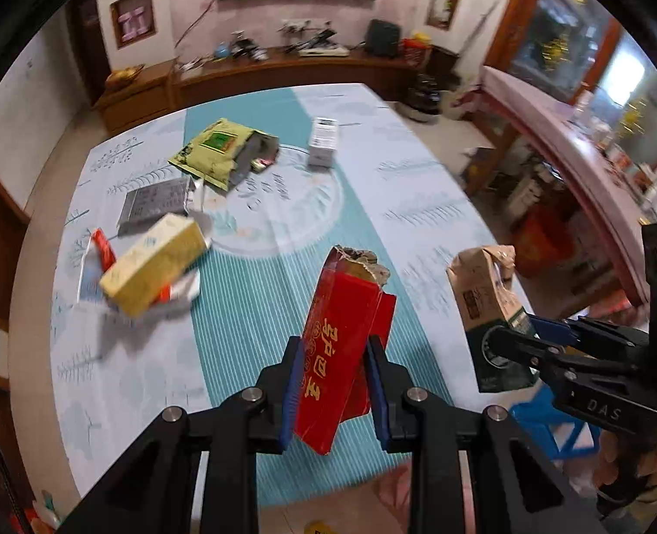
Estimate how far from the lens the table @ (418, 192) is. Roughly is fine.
36 cm
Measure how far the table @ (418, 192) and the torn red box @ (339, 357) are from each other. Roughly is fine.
32 cm
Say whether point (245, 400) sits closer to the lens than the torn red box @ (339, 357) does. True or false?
True
